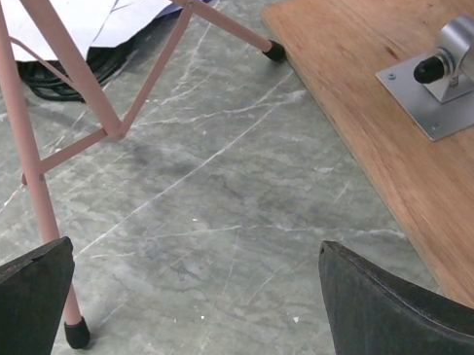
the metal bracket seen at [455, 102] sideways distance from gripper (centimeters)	right: 24
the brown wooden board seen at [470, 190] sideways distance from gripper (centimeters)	right: 23
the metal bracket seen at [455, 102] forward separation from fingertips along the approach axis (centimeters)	25
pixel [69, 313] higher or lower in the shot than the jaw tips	lower
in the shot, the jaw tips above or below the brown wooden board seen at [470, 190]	below
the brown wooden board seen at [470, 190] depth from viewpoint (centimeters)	36
